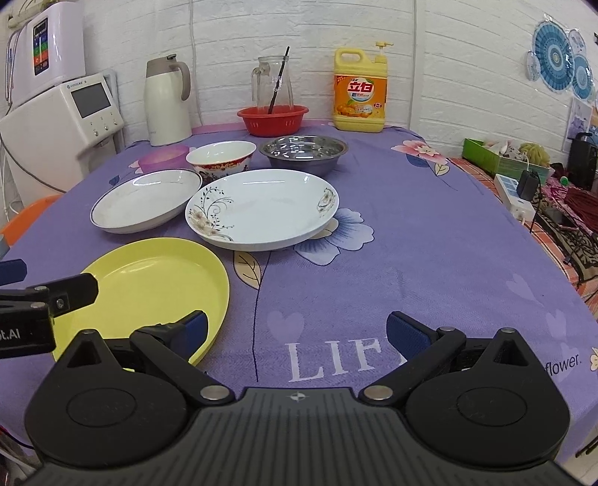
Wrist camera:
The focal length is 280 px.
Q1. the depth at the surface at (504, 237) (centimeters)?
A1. 29.8

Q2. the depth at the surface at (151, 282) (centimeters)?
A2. 24.7

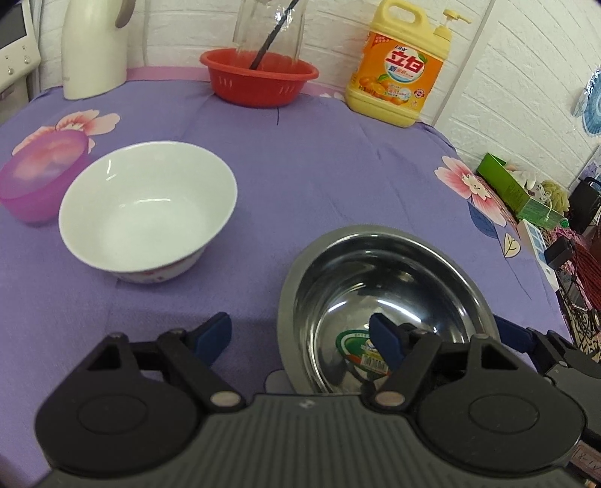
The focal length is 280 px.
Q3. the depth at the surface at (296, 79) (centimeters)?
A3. 32.4

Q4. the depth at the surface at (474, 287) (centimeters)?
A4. 16.8

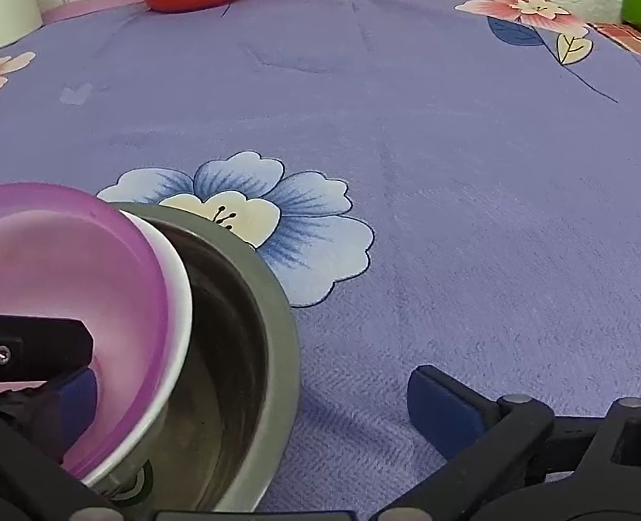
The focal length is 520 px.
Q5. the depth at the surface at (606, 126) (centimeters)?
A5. 27.3

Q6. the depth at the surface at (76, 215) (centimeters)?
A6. 13.2

